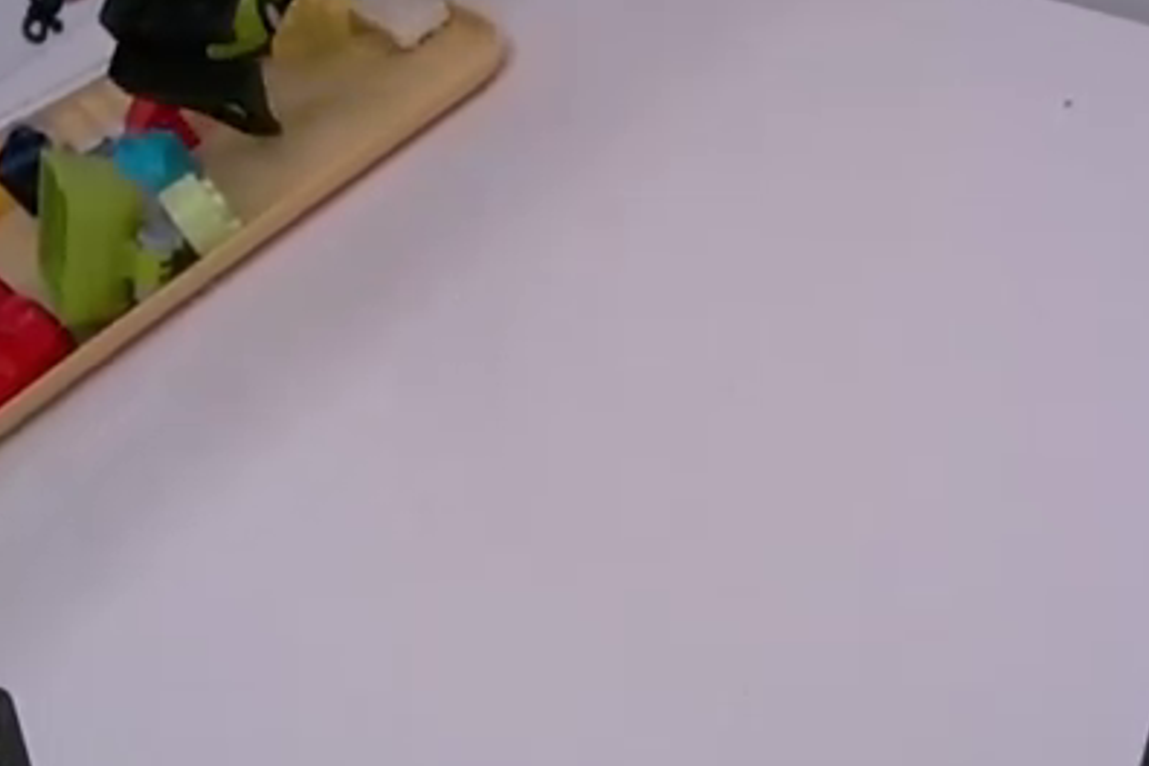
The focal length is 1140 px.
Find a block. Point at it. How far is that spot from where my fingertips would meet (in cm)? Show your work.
Where the fingertips would meet: pixel (589, 749), depth ~ 9.5 cm
Block: pixel (91, 210), depth ~ 48.8 cm
Ahead = object depth - fingertip depth = 48.8 - 9.5 = 39.3 cm
Right of the fingertips ~ -21.1 cm
Down from the fingertips ~ -8.8 cm
Distance = sqrt(ahead**2 + right**2 + down**2) = sqrt(39.3**2 + (-21.1)**2 + (-8.8)**2) = 45.5 cm
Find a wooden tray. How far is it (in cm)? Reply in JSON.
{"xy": [349, 108], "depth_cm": 58.3}
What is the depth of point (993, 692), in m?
0.283
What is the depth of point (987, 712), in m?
0.280
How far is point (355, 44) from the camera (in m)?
0.630
